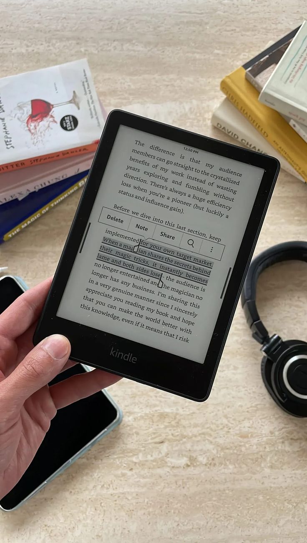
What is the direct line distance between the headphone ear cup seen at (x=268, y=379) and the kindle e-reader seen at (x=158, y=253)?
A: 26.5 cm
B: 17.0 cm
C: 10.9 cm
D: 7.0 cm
B
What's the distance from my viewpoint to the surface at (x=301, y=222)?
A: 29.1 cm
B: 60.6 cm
B
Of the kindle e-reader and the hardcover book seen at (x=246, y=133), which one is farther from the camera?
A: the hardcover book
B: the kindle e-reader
A
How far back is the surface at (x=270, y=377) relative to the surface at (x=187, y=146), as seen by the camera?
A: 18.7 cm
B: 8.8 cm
B
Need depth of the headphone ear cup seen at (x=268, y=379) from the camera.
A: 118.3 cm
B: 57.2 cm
B
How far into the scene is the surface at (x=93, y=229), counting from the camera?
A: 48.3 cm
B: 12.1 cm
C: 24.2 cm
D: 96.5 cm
A
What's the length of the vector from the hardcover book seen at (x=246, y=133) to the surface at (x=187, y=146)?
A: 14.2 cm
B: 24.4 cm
A
